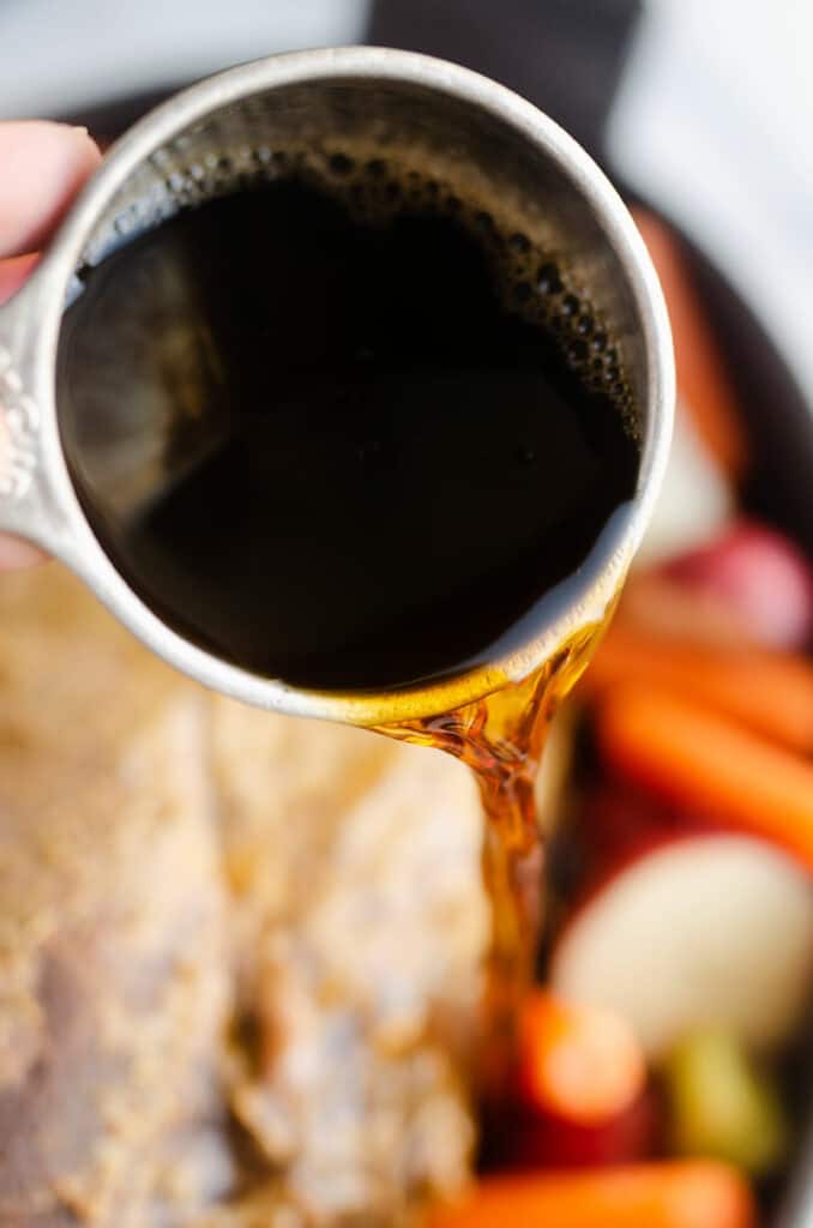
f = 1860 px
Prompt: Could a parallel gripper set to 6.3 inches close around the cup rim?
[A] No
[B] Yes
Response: B

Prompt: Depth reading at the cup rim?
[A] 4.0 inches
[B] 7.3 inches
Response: B

